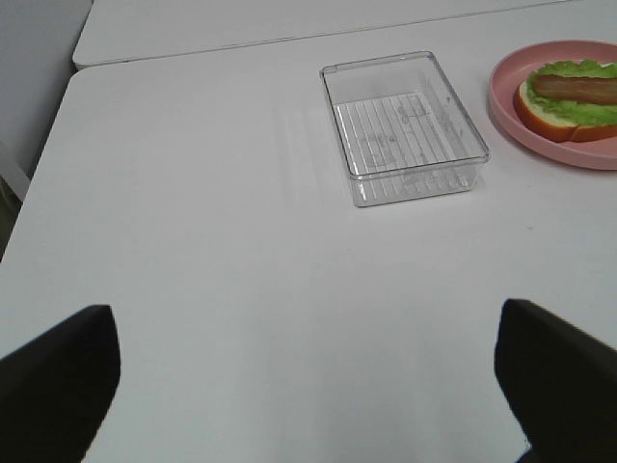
**Question:** How far is the plate @ (x=592, y=154) from where the fingertips are in inches?
**Answer:** approx 17.7 in

